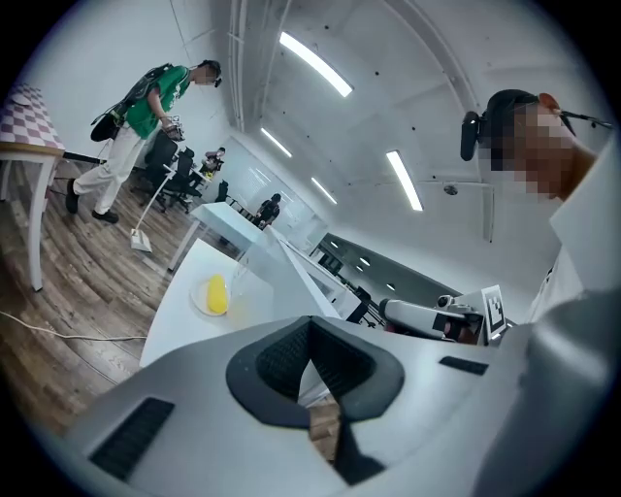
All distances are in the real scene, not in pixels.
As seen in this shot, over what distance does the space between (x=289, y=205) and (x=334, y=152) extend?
8.278 feet

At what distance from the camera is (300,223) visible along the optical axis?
5906mm

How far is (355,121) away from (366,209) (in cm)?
311.4

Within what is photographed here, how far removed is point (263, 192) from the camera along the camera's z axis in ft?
16.83

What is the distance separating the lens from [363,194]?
16.184ft

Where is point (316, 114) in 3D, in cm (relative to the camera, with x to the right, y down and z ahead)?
(20.3, -335.1, 298.8)

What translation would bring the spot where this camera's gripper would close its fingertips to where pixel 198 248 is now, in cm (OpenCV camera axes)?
(-46.6, -4.0, 41.7)

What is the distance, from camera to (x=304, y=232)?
19.840ft

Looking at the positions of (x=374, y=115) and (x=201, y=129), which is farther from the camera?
(x=201, y=129)

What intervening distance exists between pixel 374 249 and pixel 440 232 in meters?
1.84

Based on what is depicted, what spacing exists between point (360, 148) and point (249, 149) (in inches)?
150.75

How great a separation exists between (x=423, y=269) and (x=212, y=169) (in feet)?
18.23

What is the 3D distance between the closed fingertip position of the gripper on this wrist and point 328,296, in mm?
484

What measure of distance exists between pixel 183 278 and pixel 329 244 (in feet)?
19.55

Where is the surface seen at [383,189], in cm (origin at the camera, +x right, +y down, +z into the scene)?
(227.9, -170.8, 403.1)

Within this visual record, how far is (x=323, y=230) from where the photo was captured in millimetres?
6361

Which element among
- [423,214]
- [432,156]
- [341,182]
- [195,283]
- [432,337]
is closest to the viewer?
[432,337]

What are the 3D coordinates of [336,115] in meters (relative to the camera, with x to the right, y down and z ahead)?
(0.625, -2.989, 2.668)

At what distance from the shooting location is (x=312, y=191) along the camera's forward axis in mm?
5760

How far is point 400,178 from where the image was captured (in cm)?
200.4

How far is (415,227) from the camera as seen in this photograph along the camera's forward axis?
11.130 feet

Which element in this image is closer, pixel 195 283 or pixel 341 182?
pixel 195 283

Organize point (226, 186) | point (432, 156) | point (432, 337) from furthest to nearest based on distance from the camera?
point (226, 186)
point (432, 156)
point (432, 337)

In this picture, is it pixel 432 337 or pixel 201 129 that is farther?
pixel 201 129

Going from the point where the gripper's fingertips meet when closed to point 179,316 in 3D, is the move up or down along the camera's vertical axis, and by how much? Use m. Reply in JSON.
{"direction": "down", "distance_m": 0.103}

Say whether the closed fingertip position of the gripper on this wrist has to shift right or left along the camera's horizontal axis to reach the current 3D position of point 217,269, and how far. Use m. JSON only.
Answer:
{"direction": "left", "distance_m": 0.370}

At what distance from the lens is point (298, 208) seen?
5.73m
